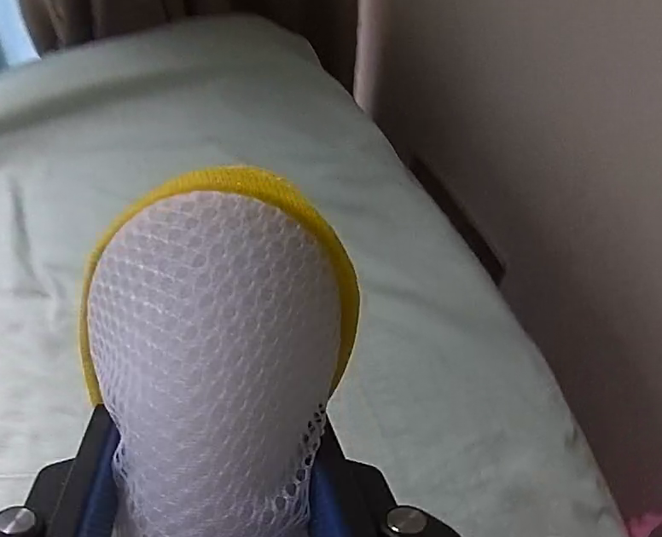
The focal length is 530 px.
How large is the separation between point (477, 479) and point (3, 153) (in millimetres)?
577

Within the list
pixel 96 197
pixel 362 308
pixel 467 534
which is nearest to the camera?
pixel 467 534

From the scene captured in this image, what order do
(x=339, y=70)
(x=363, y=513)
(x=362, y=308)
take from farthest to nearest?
(x=339, y=70)
(x=362, y=308)
(x=363, y=513)

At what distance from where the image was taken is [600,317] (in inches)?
20.83

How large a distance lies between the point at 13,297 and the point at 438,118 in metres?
0.57

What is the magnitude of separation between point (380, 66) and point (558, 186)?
14.32 inches

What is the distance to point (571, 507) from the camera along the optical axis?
34.7 cm

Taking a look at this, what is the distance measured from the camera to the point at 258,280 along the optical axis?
0.10 metres

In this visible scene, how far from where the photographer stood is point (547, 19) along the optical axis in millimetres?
461

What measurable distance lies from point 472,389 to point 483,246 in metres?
0.34

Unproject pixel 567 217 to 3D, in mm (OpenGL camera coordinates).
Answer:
(266, 56, -538)

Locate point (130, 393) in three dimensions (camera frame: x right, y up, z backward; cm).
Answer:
(-4.1, -2.6, -10.0)

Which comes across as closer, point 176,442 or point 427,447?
point 176,442

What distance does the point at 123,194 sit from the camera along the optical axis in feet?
1.59

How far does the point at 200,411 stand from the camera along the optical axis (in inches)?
3.82

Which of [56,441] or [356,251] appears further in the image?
[356,251]

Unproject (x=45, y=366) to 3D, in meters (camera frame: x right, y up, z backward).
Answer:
(-0.231, -0.081, -0.377)

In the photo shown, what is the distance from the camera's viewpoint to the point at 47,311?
1.332 ft

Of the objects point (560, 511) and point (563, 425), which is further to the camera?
point (563, 425)

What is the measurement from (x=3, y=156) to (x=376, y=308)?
438 mm

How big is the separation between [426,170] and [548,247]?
0.25 m

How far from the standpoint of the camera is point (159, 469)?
0.310ft

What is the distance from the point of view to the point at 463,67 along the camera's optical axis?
2.001 ft
